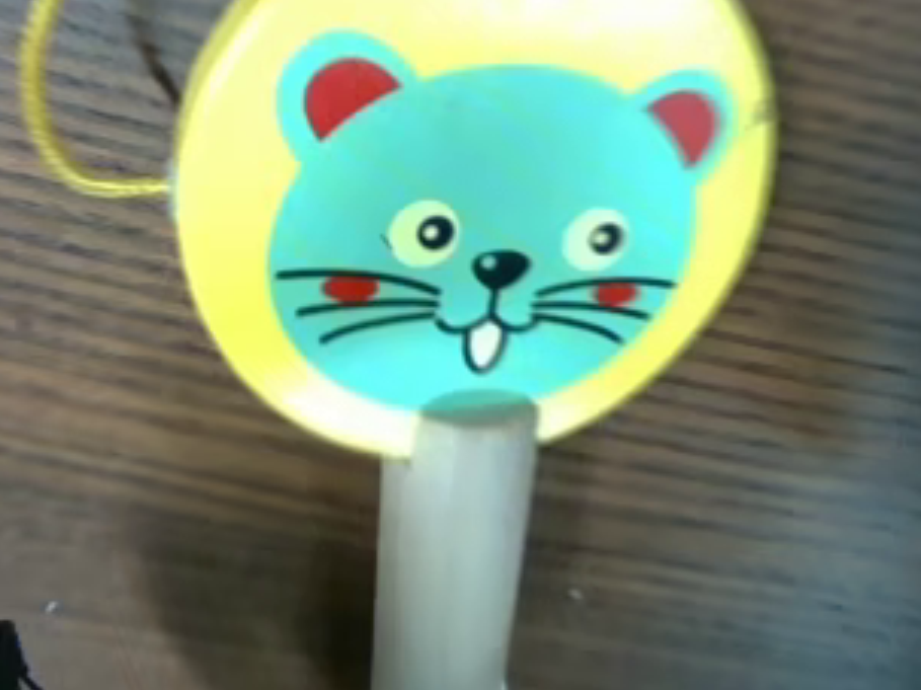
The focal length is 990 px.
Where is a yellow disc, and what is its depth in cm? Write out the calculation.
Position in the image: (472, 162)
Opposite edges: (177, 167), (770, 167)
Apparent size = 770 - 177 = 593 px
Real size ~ 4.9 cm
Depth = focal length * real size / apparent size = 990 * 4.9 / 593 = 8.2 cm
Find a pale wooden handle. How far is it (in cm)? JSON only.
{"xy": [457, 487], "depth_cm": 9.2}
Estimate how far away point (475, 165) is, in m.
0.08
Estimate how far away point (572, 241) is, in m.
0.09
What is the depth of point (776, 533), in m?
0.12
